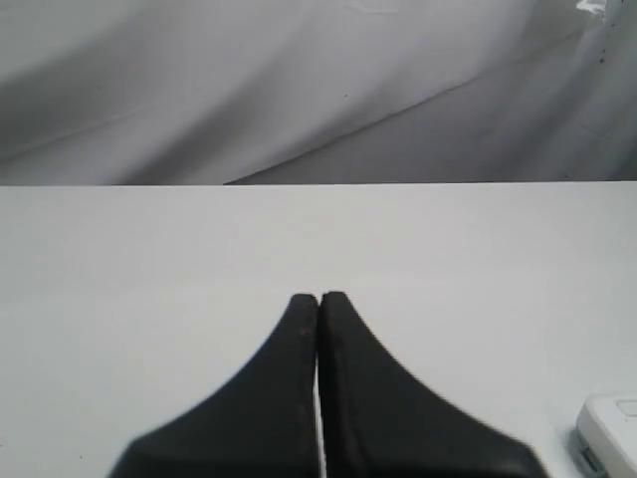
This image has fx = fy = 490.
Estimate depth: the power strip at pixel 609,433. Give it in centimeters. 30.4
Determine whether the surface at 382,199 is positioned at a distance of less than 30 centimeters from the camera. Nope
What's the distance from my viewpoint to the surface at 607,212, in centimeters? 64.8
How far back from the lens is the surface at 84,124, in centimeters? 88.1
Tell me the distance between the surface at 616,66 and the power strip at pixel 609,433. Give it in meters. 0.885
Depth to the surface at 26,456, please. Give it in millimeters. 325
